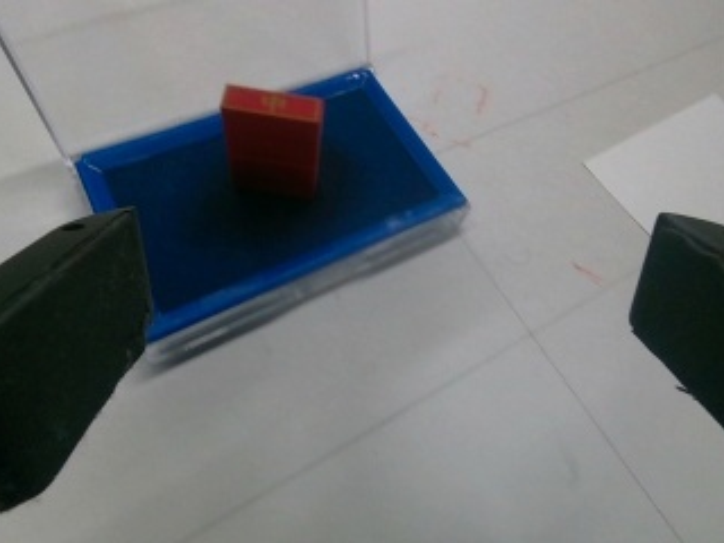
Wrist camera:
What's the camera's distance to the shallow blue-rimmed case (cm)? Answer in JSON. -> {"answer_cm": 18}
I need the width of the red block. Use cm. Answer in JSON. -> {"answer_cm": 3}
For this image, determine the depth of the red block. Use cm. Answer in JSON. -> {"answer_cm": 16}
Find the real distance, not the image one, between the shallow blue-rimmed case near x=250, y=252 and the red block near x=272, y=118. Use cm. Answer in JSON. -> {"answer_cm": 5}
